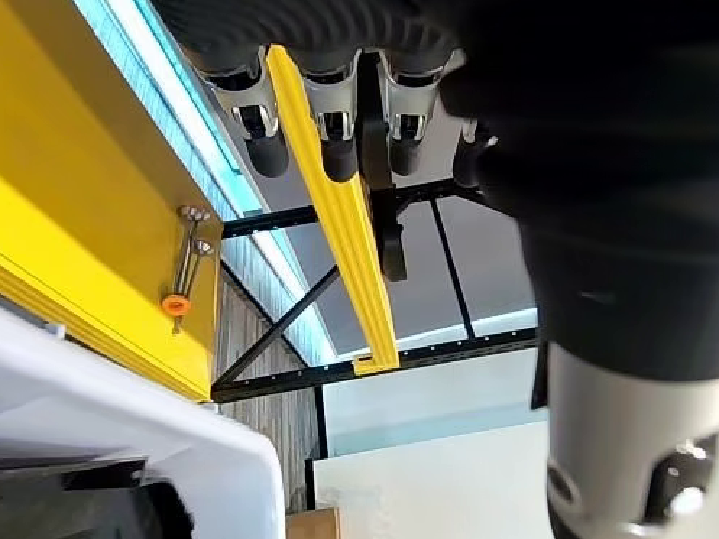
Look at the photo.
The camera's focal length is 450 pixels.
Seen from the camera, which is farther off, point 583,473 or point 78,265?
Answer:
point 78,265
which one is more distant point 531,253 or point 330,218
Answer:
point 330,218
Of point 339,152 and point 210,45, which lies nearer to the camera?
Answer:
point 210,45
